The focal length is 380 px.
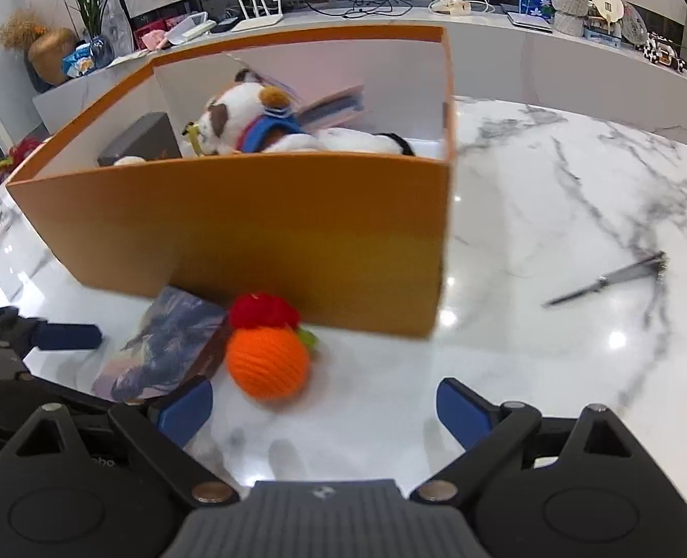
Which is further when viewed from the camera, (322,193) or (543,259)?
(543,259)

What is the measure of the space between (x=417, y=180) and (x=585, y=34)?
148.3 cm

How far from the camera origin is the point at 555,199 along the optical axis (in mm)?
277

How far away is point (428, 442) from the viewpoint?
17.4 centimetres

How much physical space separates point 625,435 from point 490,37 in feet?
4.771

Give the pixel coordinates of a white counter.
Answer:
(562, 64)

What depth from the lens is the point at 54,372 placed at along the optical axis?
206mm

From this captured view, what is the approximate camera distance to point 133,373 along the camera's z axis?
0.601 feet

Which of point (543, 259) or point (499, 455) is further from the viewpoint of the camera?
point (543, 259)

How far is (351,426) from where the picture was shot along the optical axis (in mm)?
185

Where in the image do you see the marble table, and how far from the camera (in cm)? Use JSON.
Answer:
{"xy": [562, 202], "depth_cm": 27.5}

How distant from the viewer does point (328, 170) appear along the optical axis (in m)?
0.134

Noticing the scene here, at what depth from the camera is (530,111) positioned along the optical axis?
37.7 centimetres

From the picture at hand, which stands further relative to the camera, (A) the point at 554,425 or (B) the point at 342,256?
(B) the point at 342,256

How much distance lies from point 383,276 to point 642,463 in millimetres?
135

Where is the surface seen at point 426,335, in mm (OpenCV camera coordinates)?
(47, 32, 211)

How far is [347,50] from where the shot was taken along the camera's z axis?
0.297 meters

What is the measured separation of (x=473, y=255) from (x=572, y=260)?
75 millimetres

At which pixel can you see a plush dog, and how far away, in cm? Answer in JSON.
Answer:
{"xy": [251, 115], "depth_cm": 19.9}

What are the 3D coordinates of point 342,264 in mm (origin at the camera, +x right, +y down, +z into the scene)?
(0, -7, 174)
